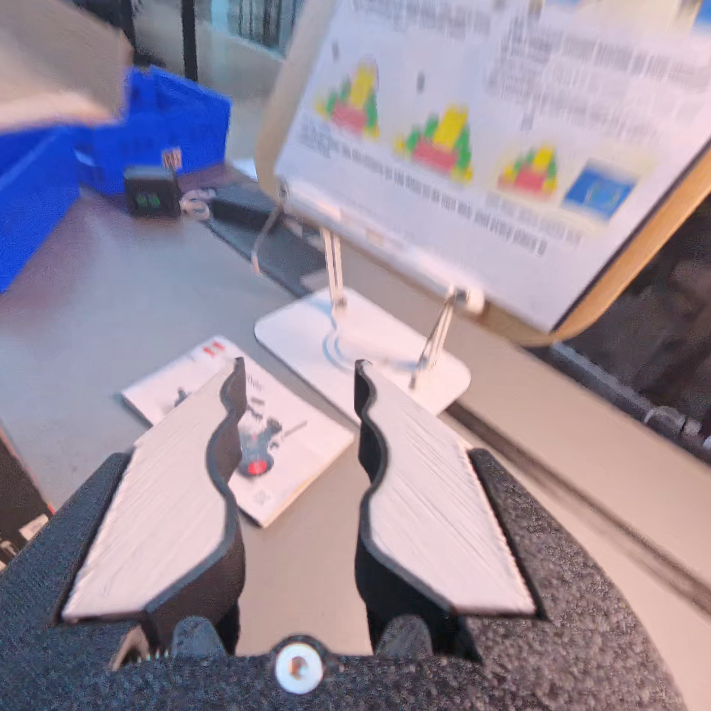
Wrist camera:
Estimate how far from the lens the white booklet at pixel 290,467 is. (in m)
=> 0.354 meters
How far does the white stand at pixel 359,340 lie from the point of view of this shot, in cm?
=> 49.4 centimeters
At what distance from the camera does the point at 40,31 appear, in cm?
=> 18.1 centimeters
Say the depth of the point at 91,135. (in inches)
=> 25.0 inches
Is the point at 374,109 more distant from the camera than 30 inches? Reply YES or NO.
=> NO
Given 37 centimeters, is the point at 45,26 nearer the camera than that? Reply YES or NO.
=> YES
